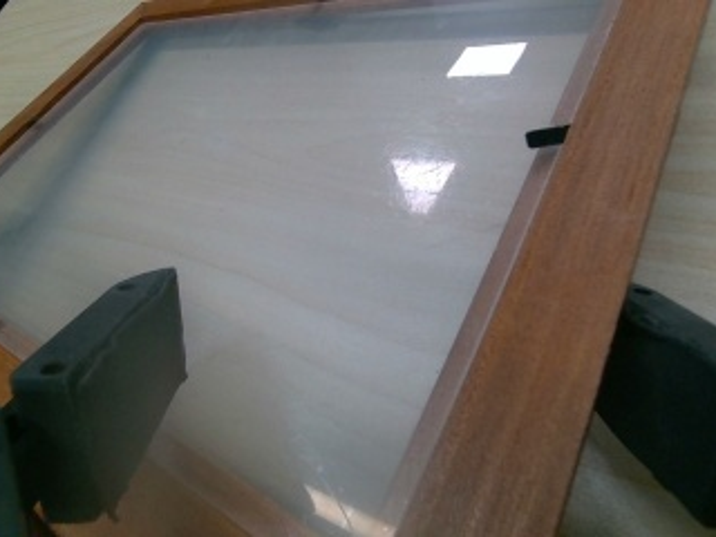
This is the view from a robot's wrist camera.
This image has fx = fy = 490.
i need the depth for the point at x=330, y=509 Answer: approximately 11.5 cm
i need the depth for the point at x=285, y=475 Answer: approximately 12.3 cm
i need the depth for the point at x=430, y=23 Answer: approximately 17.7 cm
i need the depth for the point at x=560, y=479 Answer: approximately 5.8 cm
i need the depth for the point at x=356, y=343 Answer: approximately 13.3 cm
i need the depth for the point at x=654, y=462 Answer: approximately 7.3 cm
